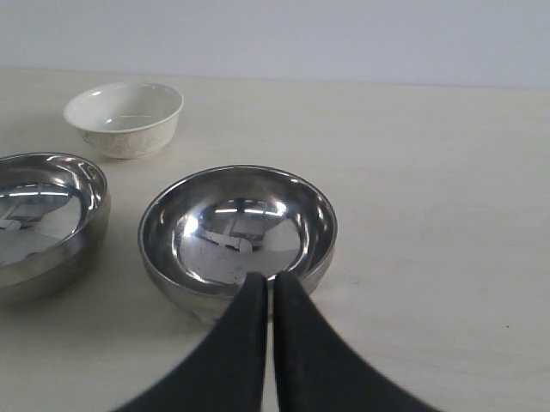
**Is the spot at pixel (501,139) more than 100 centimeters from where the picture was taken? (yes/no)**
no

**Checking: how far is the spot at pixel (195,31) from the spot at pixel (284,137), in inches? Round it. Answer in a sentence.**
The spot at pixel (195,31) and the spot at pixel (284,137) sit about 9 inches from each other.

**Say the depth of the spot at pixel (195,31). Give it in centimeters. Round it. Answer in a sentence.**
From where the picture was taken, the spot at pixel (195,31) is about 63 centimeters away.

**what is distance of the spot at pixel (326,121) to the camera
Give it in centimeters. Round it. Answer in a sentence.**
From the lens, the spot at pixel (326,121) is about 56 centimeters away.

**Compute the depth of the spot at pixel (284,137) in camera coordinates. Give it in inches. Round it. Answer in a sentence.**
Looking through the camera, the spot at pixel (284,137) is about 21 inches away.

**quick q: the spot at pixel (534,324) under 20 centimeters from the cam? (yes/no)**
no

